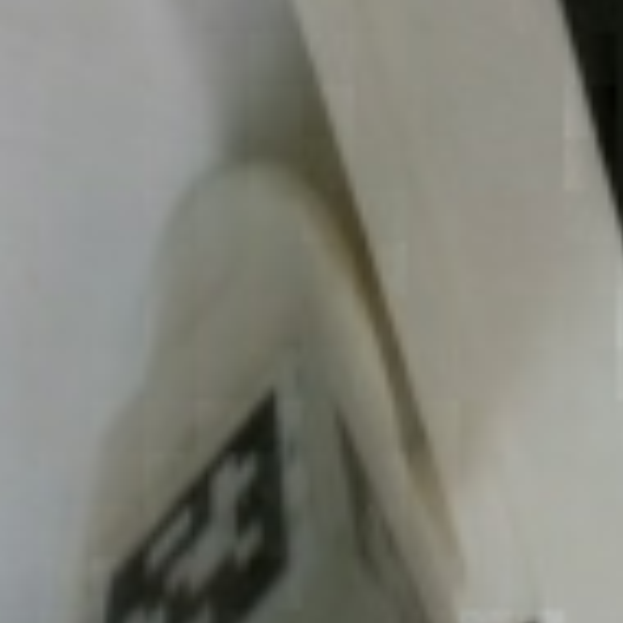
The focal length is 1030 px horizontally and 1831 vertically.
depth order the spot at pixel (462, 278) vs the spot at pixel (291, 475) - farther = the spot at pixel (462, 278)
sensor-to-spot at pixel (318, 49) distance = 0.117 meters
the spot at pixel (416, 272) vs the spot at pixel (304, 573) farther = the spot at pixel (416, 272)
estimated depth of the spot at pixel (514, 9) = 0.118 meters
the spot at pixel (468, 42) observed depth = 0.118 meters
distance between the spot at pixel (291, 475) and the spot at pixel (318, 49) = 0.035 meters
